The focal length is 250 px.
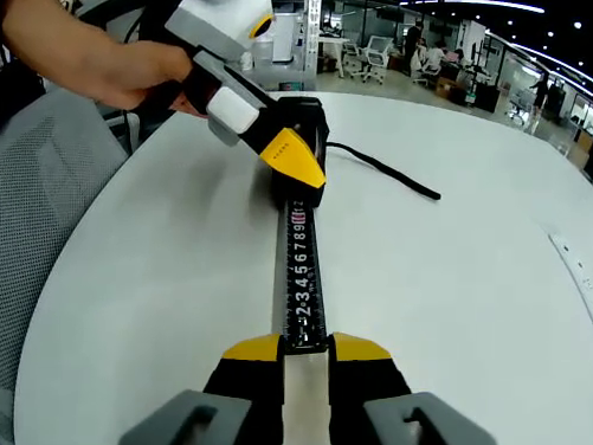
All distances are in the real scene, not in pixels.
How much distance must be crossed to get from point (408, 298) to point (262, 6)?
24.6cm

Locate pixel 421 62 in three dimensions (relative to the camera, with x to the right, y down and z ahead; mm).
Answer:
(2398, -3120, 3674)

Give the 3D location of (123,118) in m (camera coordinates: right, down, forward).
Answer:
(-0.805, -0.467, 0.879)

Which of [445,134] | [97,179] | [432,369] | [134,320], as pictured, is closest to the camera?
[432,369]

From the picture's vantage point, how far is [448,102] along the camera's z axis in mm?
3290

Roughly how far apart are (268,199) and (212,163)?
0.100 metres

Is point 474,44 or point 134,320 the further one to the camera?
point 474,44

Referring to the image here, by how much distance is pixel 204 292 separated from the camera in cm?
16.4

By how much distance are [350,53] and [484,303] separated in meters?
4.813

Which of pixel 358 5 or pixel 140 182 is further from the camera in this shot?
pixel 358 5

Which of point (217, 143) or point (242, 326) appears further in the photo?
point (217, 143)

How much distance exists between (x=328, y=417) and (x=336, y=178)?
22.1cm

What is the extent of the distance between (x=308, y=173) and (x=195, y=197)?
0.129m

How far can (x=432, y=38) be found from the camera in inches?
148.39

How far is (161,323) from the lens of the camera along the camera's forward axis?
0.471 feet

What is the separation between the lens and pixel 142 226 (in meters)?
0.208

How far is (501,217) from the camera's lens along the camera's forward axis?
0.223 meters

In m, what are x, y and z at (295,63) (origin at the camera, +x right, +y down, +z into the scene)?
(-0.014, -0.738, 0.995)

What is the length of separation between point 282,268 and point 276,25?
1.130 m

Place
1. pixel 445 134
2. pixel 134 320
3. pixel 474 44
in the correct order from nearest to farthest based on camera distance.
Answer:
pixel 134 320 → pixel 445 134 → pixel 474 44

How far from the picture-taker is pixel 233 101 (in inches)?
5.85

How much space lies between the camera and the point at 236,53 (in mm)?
165

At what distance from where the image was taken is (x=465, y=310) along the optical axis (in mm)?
149
